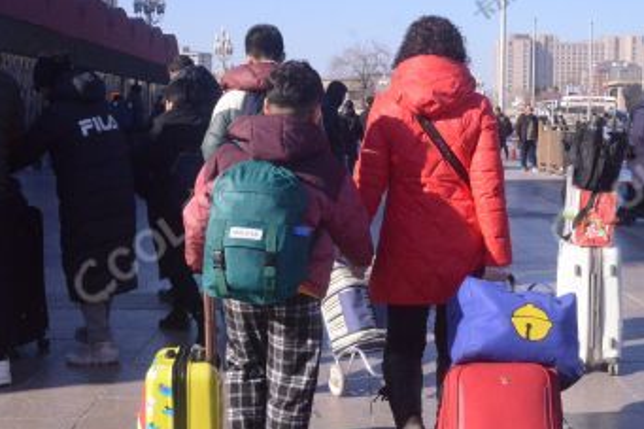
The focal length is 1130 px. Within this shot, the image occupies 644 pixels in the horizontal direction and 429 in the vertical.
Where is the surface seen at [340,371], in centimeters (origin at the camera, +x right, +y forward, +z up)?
(11, 627, -87)

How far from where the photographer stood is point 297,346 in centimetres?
428

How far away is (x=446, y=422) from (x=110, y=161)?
3060 millimetres

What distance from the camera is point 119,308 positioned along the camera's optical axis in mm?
8753

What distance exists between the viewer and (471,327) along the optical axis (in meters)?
4.03

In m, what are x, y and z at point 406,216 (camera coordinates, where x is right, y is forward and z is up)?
(0.35, 4.56, -0.01)

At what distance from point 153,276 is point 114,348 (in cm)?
379

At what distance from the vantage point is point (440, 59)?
4.54 meters

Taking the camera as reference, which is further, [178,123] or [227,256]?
[178,123]

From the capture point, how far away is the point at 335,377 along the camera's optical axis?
6243mm

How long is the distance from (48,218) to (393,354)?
11.5m

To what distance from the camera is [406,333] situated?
15.3 feet

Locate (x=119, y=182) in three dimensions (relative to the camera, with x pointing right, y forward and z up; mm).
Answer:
(-1123, 6491, 181)

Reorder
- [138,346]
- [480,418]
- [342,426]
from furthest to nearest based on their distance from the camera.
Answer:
[138,346] > [342,426] > [480,418]

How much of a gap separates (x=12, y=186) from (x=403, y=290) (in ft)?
8.99

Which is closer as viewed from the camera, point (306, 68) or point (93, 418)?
point (306, 68)

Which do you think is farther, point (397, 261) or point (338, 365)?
point (338, 365)

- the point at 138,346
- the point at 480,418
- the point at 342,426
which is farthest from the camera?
the point at 138,346

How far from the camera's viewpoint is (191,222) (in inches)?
178

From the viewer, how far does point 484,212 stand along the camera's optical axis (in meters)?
4.48

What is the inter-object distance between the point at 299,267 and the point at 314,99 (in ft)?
2.39

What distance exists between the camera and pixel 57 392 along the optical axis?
6.24 m

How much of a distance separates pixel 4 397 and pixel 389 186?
2654 millimetres
